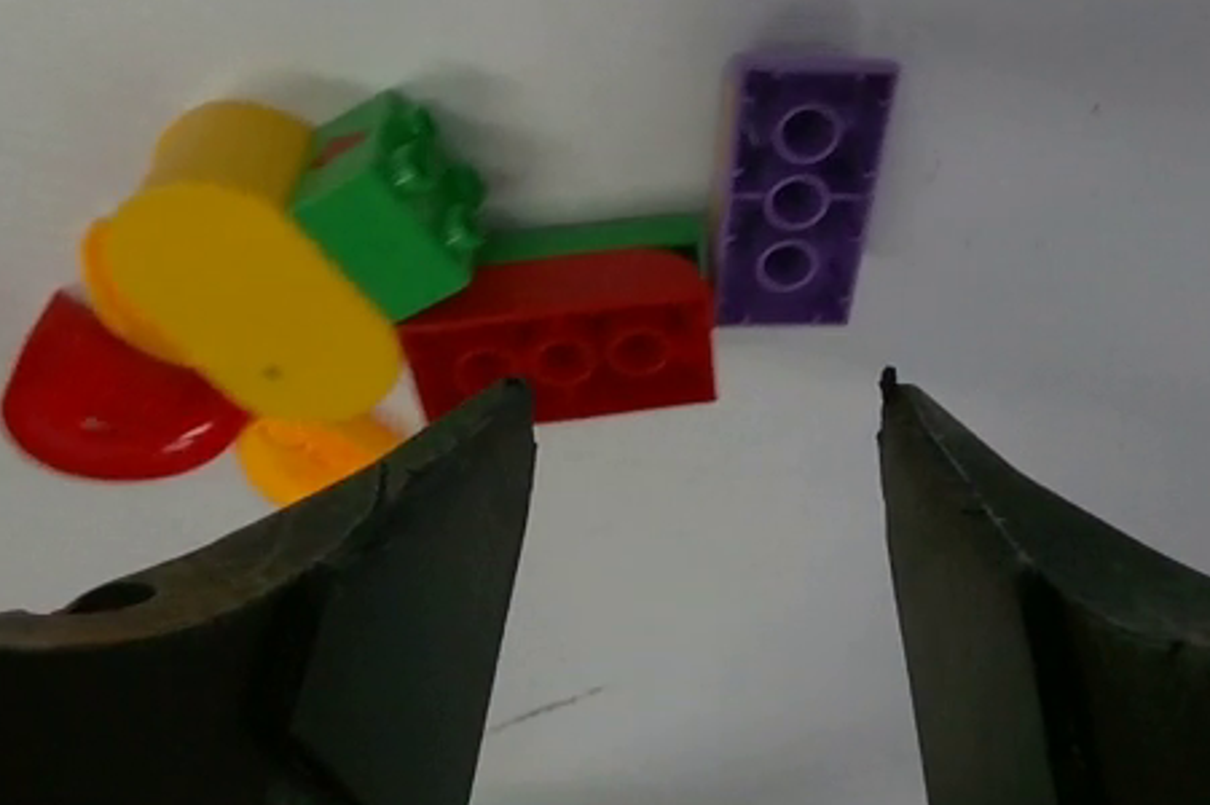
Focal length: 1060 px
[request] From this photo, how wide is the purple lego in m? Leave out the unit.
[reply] 0.030
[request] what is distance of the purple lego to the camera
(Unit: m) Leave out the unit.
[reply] 0.206
